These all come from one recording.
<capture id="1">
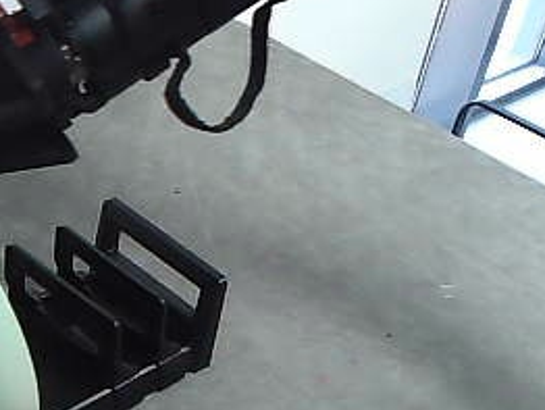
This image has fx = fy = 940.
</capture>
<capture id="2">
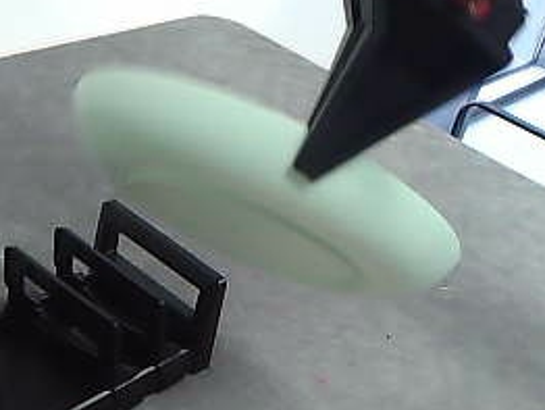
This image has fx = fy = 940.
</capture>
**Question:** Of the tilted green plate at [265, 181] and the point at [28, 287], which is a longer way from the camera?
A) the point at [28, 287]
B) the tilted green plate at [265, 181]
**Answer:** A)

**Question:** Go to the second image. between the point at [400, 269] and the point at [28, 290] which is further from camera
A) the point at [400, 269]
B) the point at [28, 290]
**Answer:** B)

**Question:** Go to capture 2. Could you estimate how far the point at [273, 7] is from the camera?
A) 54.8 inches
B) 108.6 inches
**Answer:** A)

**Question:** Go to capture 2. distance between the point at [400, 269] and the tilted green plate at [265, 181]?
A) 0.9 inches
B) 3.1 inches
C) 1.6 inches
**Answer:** B)

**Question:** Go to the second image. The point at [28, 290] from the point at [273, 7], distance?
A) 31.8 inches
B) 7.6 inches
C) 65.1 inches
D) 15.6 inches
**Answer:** A)

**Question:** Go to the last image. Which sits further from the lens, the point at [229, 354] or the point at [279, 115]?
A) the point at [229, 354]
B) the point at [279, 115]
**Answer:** A)

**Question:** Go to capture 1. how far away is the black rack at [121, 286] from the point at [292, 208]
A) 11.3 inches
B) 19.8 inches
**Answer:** A)

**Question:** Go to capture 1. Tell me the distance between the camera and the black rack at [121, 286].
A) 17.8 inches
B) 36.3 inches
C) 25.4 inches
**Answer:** C)

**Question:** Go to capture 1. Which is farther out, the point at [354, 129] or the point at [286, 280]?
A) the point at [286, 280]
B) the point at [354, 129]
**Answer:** B)

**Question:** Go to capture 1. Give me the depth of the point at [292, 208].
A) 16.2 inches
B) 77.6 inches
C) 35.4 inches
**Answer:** C)

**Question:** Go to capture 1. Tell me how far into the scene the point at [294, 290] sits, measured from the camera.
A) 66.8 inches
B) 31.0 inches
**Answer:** B)

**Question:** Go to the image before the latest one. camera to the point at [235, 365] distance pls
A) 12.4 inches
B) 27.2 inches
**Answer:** B)

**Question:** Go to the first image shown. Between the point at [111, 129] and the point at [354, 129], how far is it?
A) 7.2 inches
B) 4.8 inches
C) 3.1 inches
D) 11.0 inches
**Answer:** D)

